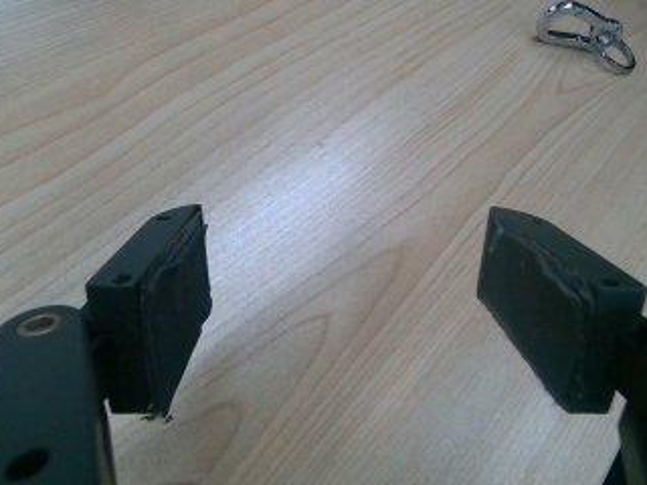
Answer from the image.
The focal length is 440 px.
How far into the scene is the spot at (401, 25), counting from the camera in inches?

9 in.

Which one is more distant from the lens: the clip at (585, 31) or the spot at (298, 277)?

The clip at (585, 31).

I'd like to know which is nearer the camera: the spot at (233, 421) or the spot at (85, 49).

The spot at (233, 421).

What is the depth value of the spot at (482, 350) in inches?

6 in.

